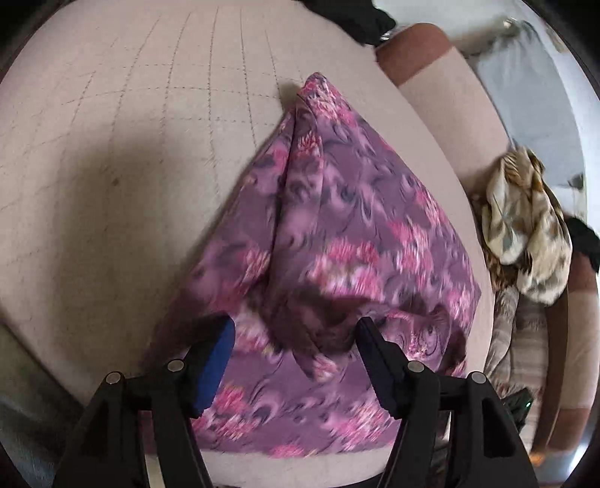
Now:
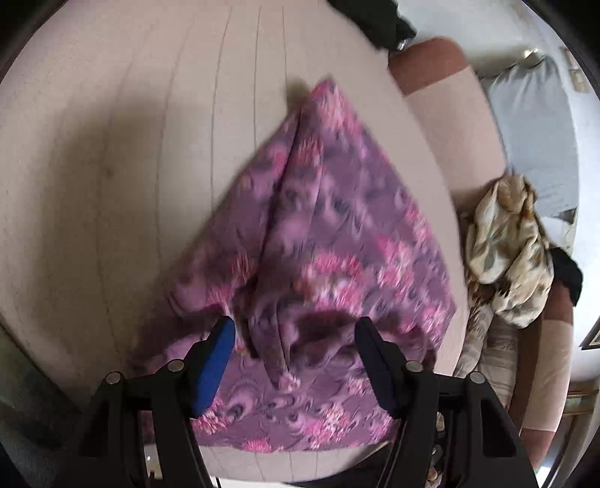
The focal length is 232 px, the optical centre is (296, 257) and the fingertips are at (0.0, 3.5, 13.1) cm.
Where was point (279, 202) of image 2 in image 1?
[285, 196]
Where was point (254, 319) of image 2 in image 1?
[270, 313]
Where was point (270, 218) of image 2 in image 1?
[278, 212]
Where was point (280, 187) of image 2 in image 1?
[284, 183]
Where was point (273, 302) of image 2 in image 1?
[288, 294]
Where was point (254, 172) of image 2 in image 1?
[256, 171]
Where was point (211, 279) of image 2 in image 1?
[223, 275]
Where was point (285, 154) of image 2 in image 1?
[285, 151]
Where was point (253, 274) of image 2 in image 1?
[265, 267]
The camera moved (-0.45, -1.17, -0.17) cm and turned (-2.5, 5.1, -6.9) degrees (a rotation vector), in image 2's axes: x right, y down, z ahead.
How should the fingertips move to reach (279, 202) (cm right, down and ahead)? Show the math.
In image 1: (285, 196)
Lens distortion: small
Without the rotation = (285, 196) rotated by (2.5, -5.1, 6.9) degrees = (272, 182)
Shift in y = 182 − 202 = -20 px
Pixels from centre = 182 − 257 = -75 px
Depth = (focal length × move down − pixels from centre × move ahead) / shift = (232 × (-1.17) − (-75) × (-0.17)) / (-20) = (-271.44 − 12.75) / (-20) = -284.19 / (-20) = 14.2 cm
Right of the camera = (x − centre x) × depth / focal length = (279 − 296) × 14.2 / 232 = -1.0 cm
Down from the camera = (y − centre y) × depth / focal length = (202 − 257) × 14.2 / 232 = -3.4 cm
From the fingertips = (right, down, depth) − fingertips = (-1.0, -3.4, 14.2) − (0.0, 3.5, 13.1) = (-1.0, -6.9, 1.1) cm
Between the fingers? no
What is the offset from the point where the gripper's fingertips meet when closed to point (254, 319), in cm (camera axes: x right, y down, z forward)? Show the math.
In image 1: (270, 313)
Lens distortion: small
Without the rotation = (270, 313) rotated by (2.5, -5.1, 6.9) degrees = (243, 298)
Shift in y = 298 − 319 = -21 px
Pixels from centre = 298 − 257 = 41 px
Depth = (focal length × move down − pixels from centre × move ahead) / shift = (232 × (-1.17) − 41 × (-0.17)) / (-21) = (-271.44 − (-6.97)) / (-21) = -264.47 / (-21) = 12.6 cm
Right of the camera ≈ -2.4 cm
Down from the camera ≈ 3.5 cm
From the fingertips = (right, down, depth) − fingertips = (-2.4, 3.5, 12.6) − (0.0, 3.5, 13.1) = (-2.4, 0.0, -0.5) cm
Between the fingers? maybe
